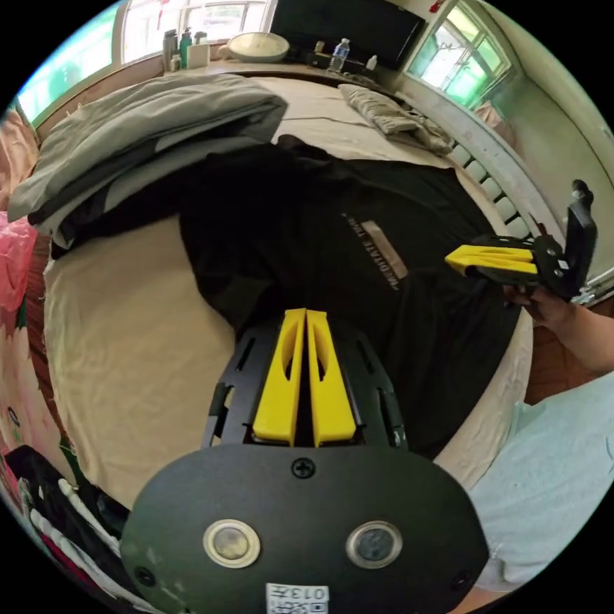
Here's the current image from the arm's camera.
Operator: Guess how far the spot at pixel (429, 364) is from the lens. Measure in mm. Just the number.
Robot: 180
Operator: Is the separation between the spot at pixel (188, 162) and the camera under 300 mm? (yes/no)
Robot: Yes
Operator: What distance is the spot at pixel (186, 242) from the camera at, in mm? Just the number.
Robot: 161
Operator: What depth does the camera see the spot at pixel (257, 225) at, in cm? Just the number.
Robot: 17.7
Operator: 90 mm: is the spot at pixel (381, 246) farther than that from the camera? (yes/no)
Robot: Yes
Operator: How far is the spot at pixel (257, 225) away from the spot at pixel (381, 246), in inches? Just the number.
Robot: 5.5
